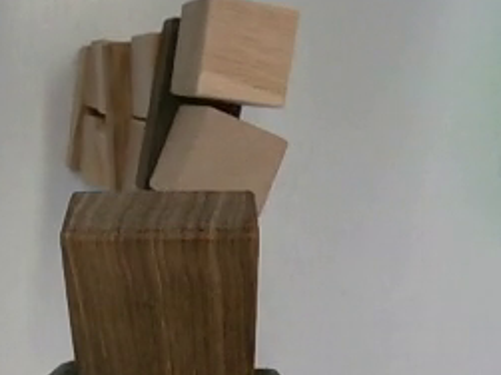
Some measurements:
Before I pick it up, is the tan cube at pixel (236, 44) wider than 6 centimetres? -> no
